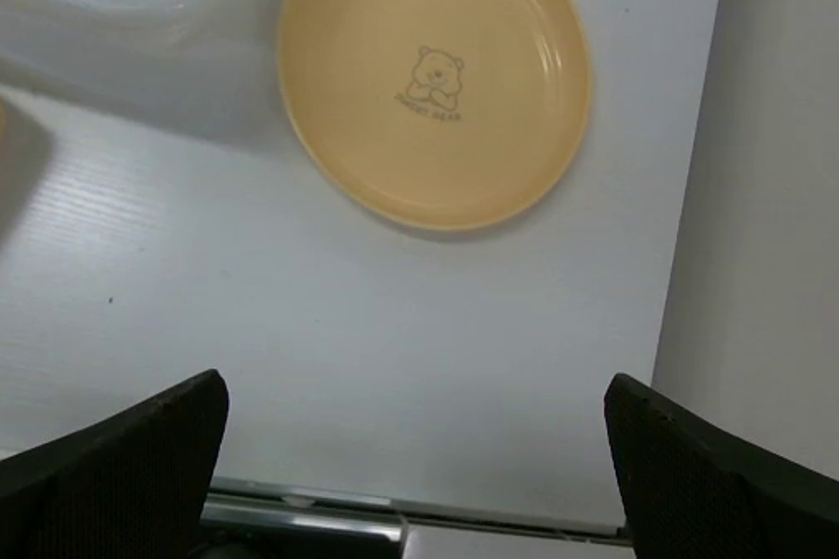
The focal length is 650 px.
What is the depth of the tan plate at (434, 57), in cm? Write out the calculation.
Real size ~ 20.2 cm
Opposite edges: (280, 68), (589, 68)
Size in the image = 589 - 280 = 309 px
Distance = focal length * real size / size in the image = 650 * 20.2 / 309 = 42.5 cm
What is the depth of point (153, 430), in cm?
11.0
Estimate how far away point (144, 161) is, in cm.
37.0
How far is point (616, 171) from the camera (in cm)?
45.3
